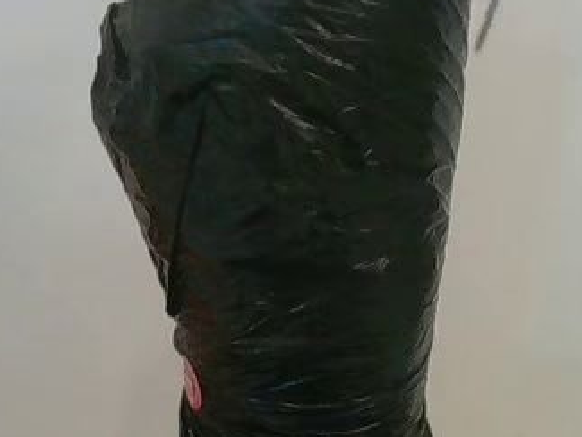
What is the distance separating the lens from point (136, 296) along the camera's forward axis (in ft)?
0.877

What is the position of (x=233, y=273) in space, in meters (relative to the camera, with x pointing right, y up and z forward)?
(-0.008, -0.008, 0.104)

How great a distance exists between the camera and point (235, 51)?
94 mm

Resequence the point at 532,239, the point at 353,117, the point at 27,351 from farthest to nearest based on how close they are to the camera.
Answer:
the point at 27,351 > the point at 532,239 > the point at 353,117

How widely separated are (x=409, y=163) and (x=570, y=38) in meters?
0.141

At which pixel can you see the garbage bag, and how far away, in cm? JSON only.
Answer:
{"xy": [292, 215], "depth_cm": 9.9}

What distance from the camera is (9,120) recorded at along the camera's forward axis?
25.0 cm

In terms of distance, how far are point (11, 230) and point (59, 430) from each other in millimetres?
91

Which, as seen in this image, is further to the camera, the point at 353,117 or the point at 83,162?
the point at 83,162

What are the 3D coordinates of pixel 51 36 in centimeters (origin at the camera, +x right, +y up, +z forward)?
(-8.0, 6.0, 24.0)

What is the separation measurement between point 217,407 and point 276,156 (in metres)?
0.049

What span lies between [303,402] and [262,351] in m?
0.012

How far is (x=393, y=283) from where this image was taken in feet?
0.359

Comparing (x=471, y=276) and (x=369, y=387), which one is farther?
(x=471, y=276)

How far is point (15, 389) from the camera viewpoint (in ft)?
0.945

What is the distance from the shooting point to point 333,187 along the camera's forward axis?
99mm

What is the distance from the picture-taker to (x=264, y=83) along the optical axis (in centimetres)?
9.4

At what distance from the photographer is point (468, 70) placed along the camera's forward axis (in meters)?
0.229
